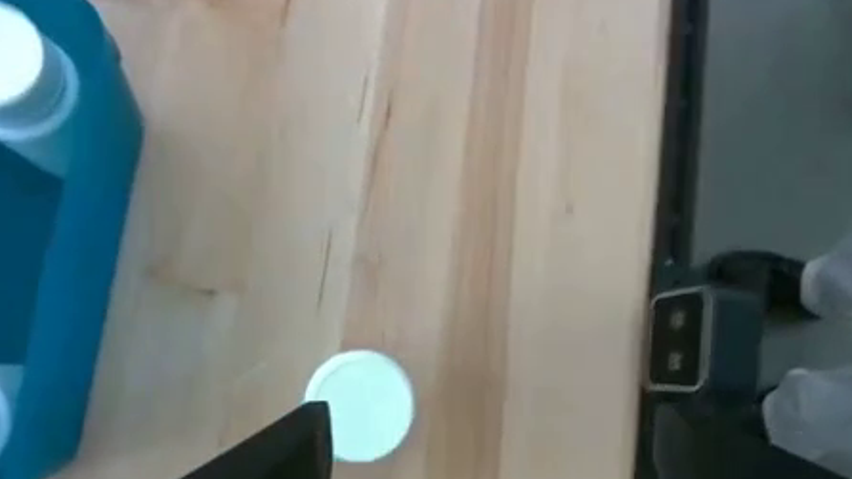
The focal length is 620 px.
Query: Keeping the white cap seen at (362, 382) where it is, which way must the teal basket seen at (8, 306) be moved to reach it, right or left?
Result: right
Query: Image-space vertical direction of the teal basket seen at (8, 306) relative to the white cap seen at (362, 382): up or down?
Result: up
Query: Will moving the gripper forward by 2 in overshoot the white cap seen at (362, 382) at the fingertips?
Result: no
